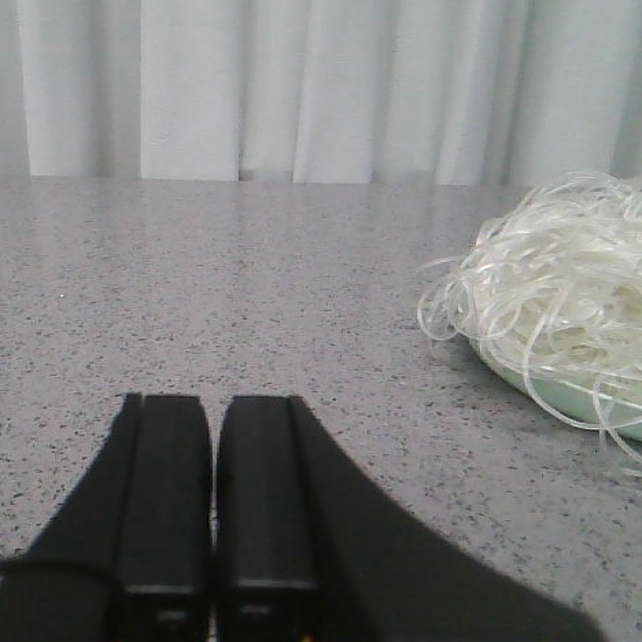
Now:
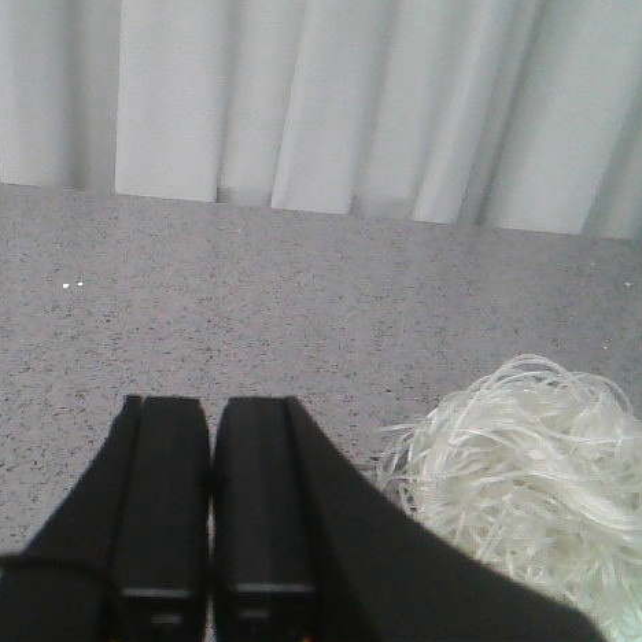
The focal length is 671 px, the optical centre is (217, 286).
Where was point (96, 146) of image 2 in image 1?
[121, 135]
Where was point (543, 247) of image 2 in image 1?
hidden
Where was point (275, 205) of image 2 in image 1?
[297, 180]
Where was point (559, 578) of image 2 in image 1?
[635, 364]
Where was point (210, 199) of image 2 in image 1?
[233, 178]
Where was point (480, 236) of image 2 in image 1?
[505, 195]
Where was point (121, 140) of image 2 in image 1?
[144, 123]
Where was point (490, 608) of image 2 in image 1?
on the gripper
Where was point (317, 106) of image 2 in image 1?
[332, 74]
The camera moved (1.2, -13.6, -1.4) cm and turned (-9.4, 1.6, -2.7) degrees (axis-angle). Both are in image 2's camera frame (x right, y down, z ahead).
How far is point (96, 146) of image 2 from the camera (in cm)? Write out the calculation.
Same point in image 1: (121, 135)
Lens distortion: small
Without the rotation = (121, 135) rotated by (9.4, -1.6, 2.7) degrees = (106, 8)
Parallax in y = 8 - 146 = -138 px
Pixels from centre = 8 - 286 = -278 px
Depth = (focal length * move down - pixels from centre * move ahead) / parallax = (671 * (-13.6) - (-278) * (-1.4)) / (-138) = (-9125.6 - 389.2) / (-138) = -9514.8 / (-138) = 68.9 cm
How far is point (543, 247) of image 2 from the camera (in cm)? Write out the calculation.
Same point in image 1: hidden, so can't triangulate
Estimated depth: about 65.3 cm
